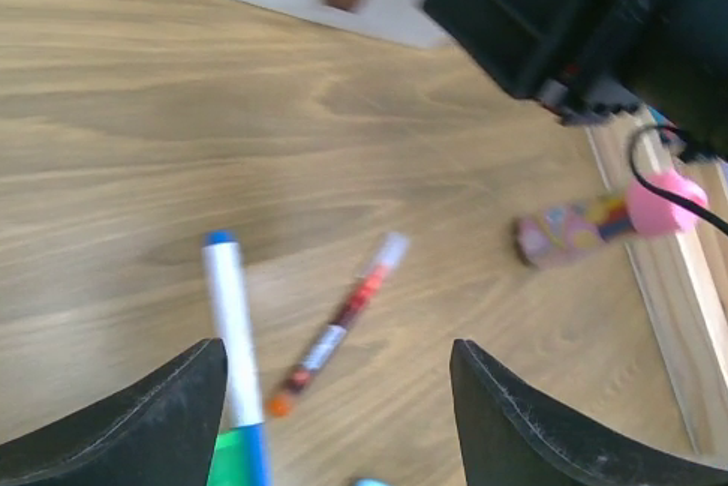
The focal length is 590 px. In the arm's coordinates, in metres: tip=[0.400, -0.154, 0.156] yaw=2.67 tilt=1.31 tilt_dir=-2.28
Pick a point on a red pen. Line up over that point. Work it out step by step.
Red pen: pixel (336, 324)
Going straight down, the gripper lands at: (134, 407)
Error right in the picture ≈ 0.102 m
Error up in the picture ≈ 0.052 m
Picture right, in the arm's axes = (cos(yaw), sin(yaw)) = (cos(2.67), sin(2.67)) = (-0.891, 0.454)
Picture up, in the arm's axes = (-sin(yaw), cos(yaw)) = (-0.454, -0.891)
Move = error right · picture right + error up · picture up = 0.102 · (-0.891, 0.454) + 0.052 · (-0.454, -0.891) = (-0.114, 0.000) m
New position = tip + move = (0.400, -0.154) + (-0.114, 0.000) = (0.286, -0.154) m
Distance to move = √((-0.114)² + 0.000²) = 0.114 m
Lined up to begin with (within 0.02 m)? 0.114 ≥ 0.02, so no
